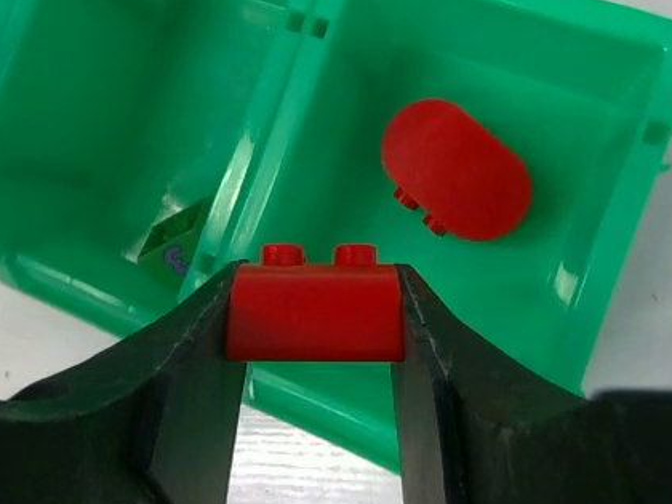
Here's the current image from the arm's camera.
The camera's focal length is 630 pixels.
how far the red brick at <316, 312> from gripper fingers Roughly 26 mm.
